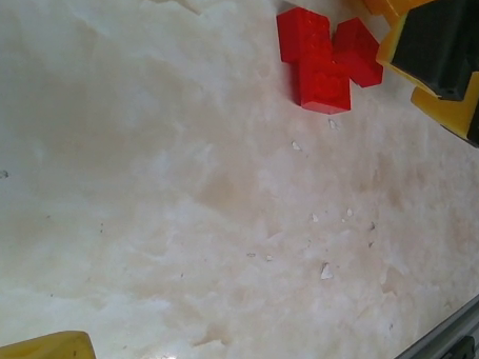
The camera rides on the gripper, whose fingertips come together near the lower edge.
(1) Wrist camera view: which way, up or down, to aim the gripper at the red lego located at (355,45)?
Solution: up
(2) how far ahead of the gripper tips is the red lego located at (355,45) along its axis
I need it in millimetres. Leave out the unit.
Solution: 271
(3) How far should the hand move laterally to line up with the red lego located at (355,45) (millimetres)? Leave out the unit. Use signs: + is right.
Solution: +41
